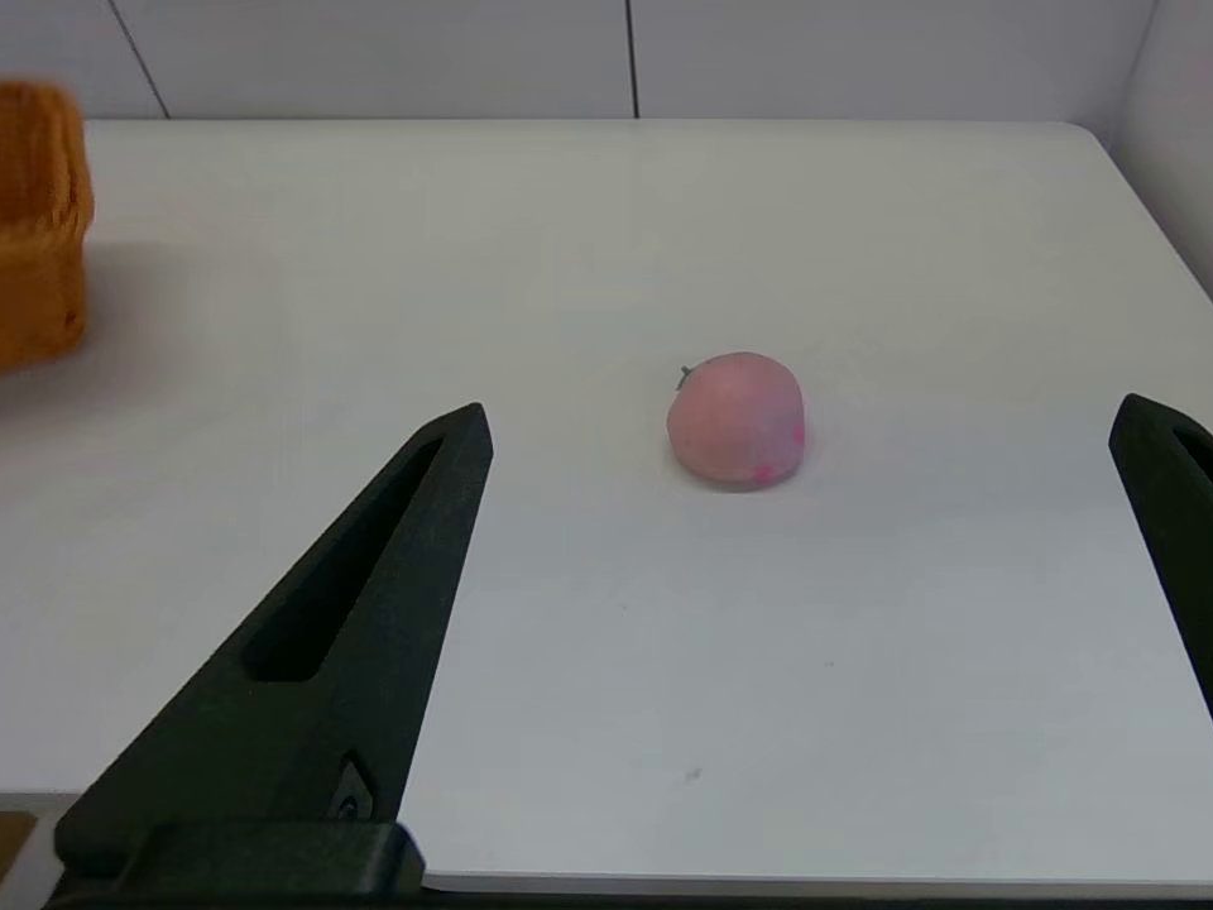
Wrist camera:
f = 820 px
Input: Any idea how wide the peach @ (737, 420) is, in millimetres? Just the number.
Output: 61
